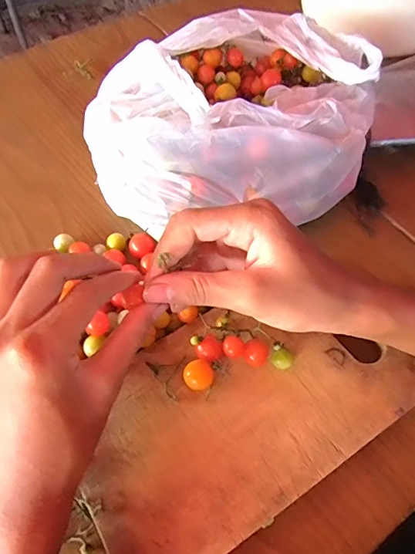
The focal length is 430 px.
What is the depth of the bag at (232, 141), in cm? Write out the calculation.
Edges: (83, 121), (373, 121)
Real size ≈ 26.6 cm
Size in the image = 373 - 83 = 290 px
Depth = focal length × real size / size in the image = 430 × 26.6 / 290 = 39.4 cm
